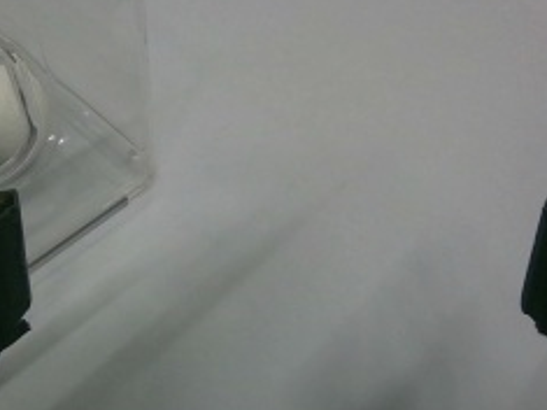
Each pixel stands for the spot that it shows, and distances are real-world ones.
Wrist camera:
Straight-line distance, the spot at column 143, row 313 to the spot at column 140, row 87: 8.4 cm.
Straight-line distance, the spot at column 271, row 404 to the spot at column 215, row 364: 1.6 cm.
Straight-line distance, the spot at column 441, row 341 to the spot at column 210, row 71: 11.7 cm.
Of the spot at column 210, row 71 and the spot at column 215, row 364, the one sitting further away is the spot at column 210, row 71.
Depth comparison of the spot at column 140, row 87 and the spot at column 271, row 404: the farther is the spot at column 140, row 87.
